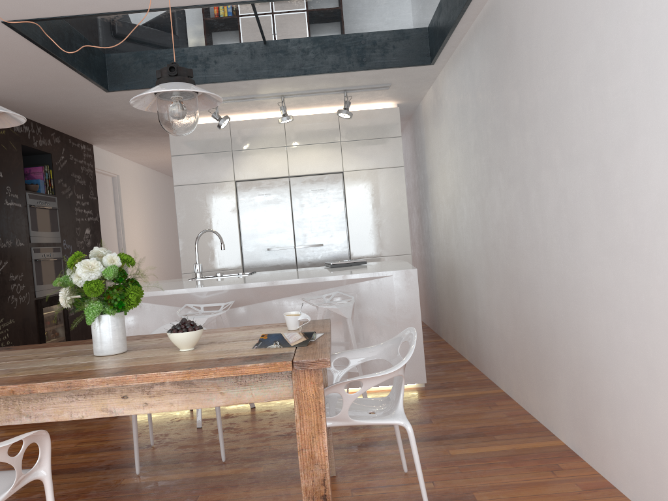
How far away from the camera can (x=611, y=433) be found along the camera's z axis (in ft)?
7.86

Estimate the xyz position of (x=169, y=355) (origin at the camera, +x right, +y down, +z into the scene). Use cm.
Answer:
(-64, 40, 223)

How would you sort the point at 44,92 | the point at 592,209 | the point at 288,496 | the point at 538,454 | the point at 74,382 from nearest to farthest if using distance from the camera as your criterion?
the point at 74,382 → the point at 592,209 → the point at 288,496 → the point at 538,454 → the point at 44,92

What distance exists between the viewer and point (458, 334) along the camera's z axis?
5.24m

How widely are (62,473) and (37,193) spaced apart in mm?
3240

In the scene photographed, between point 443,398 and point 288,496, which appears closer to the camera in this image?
point 288,496

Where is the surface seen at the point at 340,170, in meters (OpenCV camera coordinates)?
(0.06, -0.83, 6.00)

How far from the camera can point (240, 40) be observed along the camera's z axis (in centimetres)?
470

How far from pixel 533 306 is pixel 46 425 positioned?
336 centimetres

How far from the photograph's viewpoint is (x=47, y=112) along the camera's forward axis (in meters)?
5.27

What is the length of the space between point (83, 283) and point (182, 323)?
16.7 inches

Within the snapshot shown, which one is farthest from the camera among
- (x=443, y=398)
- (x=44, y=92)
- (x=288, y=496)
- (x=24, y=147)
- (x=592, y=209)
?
(x=24, y=147)

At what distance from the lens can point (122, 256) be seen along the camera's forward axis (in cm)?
239

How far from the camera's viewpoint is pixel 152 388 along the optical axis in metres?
1.97

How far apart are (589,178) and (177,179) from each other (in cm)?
450

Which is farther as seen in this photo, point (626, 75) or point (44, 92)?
point (44, 92)

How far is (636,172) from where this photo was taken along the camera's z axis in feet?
6.67

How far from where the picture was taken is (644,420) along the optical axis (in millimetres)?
2124

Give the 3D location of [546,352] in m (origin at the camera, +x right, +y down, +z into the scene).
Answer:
(1.13, 0.54, 3.06)

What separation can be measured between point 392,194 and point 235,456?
352 centimetres

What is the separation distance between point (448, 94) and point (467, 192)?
924 millimetres

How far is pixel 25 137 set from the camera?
5.34m
